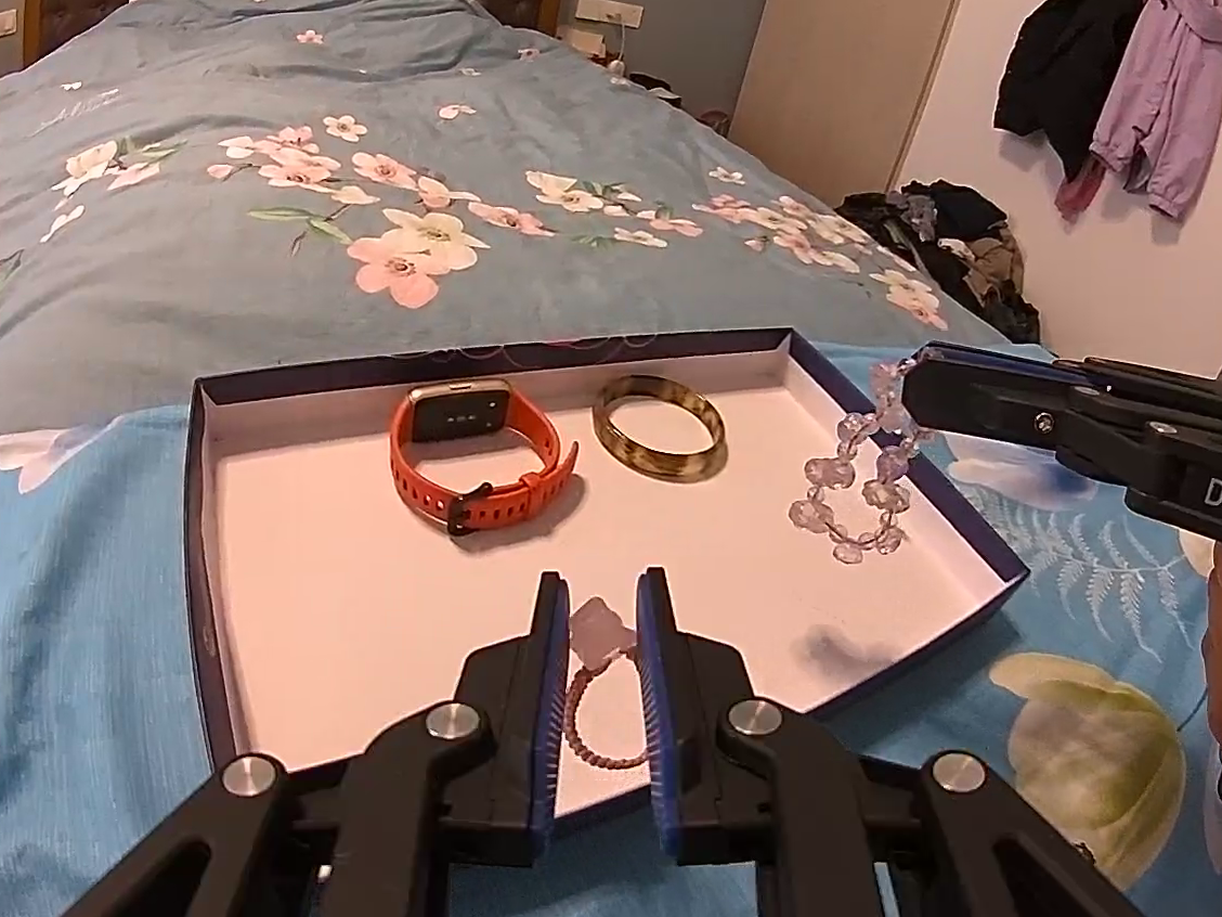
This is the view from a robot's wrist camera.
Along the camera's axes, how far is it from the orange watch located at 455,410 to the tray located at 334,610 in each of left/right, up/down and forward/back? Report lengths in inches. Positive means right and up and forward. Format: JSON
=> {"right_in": -1.1, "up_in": -2.6, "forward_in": -2.5}
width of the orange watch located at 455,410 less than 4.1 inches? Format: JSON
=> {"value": true}
